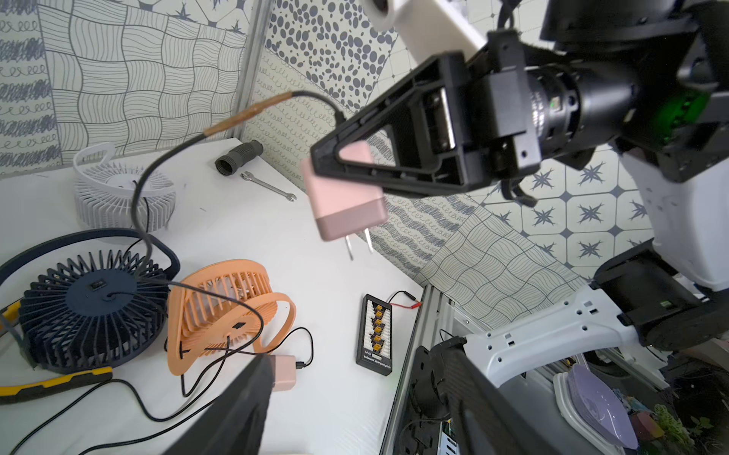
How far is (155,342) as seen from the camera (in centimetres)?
34.9

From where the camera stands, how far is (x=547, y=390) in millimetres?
650

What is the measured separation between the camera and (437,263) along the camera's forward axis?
708mm

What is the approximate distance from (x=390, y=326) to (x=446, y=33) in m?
0.502

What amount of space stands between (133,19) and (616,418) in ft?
4.104

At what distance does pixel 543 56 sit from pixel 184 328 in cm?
40.4

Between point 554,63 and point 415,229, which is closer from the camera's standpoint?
point 554,63

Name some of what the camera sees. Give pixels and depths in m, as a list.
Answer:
- white fan (118, 193): 0.390 m
- orange fan (220, 311): 0.315 m
- pink plug (343, 205): 0.144 m
- wrench (269, 185): 0.699 m
- navy fan (90, 311): 0.286 m

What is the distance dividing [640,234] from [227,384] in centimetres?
78.4

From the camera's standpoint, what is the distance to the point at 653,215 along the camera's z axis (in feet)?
0.789

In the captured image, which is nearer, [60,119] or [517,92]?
[517,92]

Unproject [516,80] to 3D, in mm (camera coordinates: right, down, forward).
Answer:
(71, -60, 116)

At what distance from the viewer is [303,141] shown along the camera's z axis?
2.424 ft

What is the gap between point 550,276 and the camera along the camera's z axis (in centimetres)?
60.6

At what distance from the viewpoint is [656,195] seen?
0.217 m

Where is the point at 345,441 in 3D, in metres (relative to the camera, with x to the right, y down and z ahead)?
(-0.021, 0.301, 0.375)

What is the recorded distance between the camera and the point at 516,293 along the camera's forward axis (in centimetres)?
65.2
